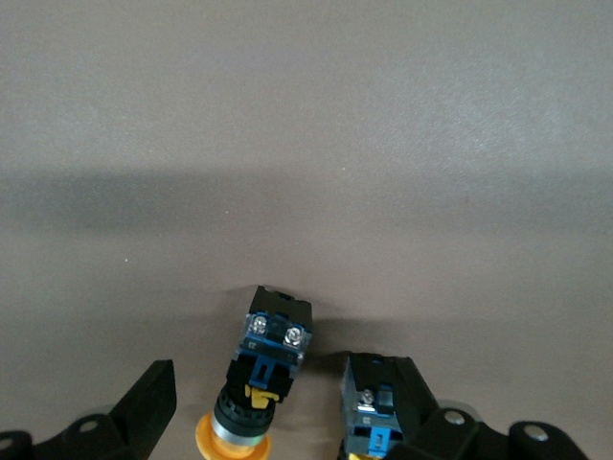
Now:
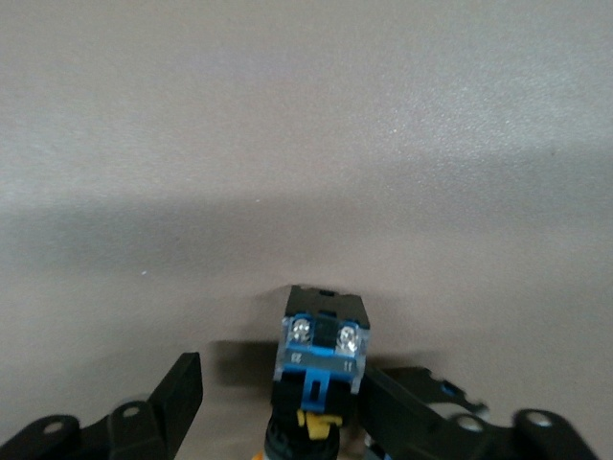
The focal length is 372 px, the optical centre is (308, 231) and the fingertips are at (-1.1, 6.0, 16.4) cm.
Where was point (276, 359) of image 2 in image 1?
[236, 343]
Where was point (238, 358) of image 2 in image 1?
[205, 336]
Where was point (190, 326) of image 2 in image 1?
[166, 306]
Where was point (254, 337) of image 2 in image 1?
[221, 321]
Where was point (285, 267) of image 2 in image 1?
[256, 267]
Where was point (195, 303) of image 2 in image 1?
[174, 288]
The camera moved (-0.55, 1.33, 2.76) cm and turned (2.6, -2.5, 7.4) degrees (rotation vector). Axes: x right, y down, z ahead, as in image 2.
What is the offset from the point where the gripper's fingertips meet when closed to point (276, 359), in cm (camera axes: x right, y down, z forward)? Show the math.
Match in image 1: (236, 343)
Lens distortion: small
Corrected for the turn = (236, 343) rotated by (-2.6, 2.5, -7.4) degrees = (268, 368)
Shift in y = 368 - 359 = 9 px, too small to triangulate
Depth ~ 12.1 cm
Right of the camera = (x - centre x) * depth / focal length = (276 - 308) * 12.1 / 372 = -1.0 cm
Down from the camera = (y - centre y) * depth / focal length = (359 - 231) * 12.1 / 372 = 4.2 cm
From the fingertips = (right, down, depth) - fingertips = (-1.0, 4.2, 12.1) - (-1.1, 6.0, 16.4) = (0.1, -1.8, -4.3) cm
If I closed now, would that point be between the fingertips? no
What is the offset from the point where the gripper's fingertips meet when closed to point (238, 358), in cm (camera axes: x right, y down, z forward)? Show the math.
Match in image 1: (205, 336)
Lens distortion: small
Corrected for the turn = (205, 336) rotated by (-2.6, 2.5, -7.4) degrees = (236, 365)
Shift in y = 365 - 358 = 7 px, too small to triangulate
Depth ~ 15.6 cm
Right of the camera = (x - centre x) * depth / focal length = (238 - 308) * 15.6 / 372 = -2.9 cm
Down from the camera = (y - centre y) * depth / focal length = (358 - 231) * 15.6 / 372 = 5.3 cm
From the fingertips = (right, down, depth) - fingertips = (-2.9, 5.3, 15.6) - (-1.1, 6.0, 16.4) = (-1.8, -0.7, -0.8) cm
If I closed now, would that point be between the fingertips? yes
